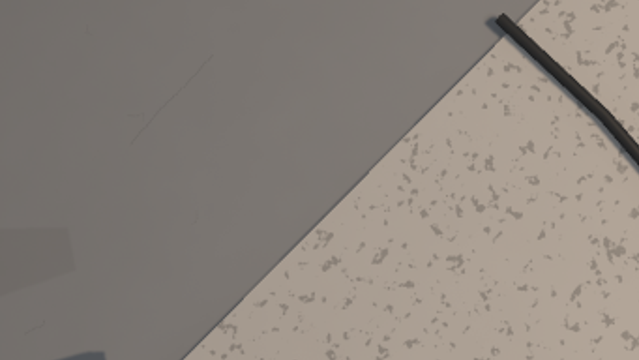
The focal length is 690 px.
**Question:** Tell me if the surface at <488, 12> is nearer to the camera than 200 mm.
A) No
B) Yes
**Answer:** A)

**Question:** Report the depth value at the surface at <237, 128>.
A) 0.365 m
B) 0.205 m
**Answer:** A)

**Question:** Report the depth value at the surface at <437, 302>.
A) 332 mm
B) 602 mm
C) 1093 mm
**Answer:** A)

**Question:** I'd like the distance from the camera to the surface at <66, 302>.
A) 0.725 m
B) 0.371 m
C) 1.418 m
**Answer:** B)

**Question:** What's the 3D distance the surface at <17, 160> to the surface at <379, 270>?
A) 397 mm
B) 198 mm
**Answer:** B)

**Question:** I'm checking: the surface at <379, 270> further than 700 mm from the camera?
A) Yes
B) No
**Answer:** B)

